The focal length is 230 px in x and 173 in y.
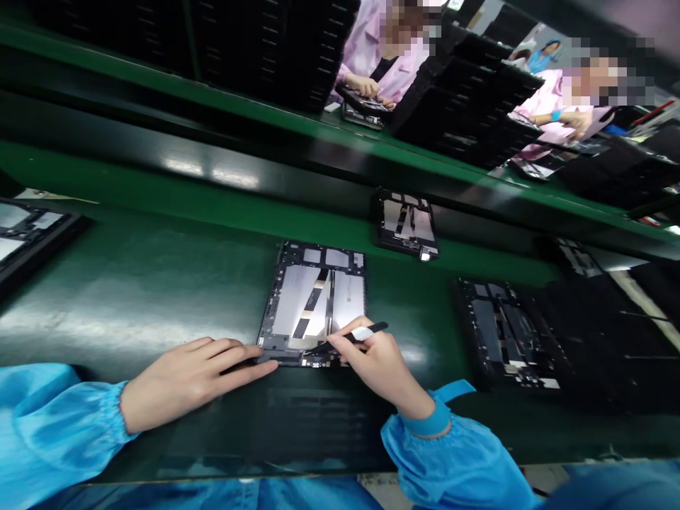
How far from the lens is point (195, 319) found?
28.6cm

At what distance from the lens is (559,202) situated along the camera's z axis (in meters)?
1.134

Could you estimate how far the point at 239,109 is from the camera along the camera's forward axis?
672mm

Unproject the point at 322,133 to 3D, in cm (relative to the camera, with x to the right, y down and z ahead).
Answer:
(-6.0, -54.6, 77.0)

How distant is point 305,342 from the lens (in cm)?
29.5

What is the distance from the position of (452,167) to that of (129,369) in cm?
115.6

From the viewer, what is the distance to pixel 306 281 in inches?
13.67

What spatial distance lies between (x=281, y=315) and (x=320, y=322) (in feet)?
0.189

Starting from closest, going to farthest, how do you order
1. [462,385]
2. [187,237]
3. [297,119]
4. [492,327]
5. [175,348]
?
[175,348]
[462,385]
[187,237]
[492,327]
[297,119]

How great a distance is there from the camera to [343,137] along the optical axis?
31.44 inches

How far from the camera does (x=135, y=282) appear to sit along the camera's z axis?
28.8cm

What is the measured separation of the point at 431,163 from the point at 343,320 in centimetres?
88.6

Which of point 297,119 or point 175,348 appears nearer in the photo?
point 175,348

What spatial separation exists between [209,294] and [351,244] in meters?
0.275

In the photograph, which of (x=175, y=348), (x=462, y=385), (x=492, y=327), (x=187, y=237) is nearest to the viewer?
(x=175, y=348)

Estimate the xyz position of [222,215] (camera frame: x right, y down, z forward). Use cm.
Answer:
(-22.2, -9.8, 41.3)

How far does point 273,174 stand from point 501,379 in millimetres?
688

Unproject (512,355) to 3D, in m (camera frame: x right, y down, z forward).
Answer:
(0.301, 0.234, 0.412)

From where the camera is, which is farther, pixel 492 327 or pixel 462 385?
pixel 492 327

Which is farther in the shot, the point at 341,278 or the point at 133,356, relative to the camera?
the point at 341,278

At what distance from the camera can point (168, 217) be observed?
0.365m

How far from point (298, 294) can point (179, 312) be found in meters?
0.159

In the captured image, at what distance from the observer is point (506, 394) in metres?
0.363
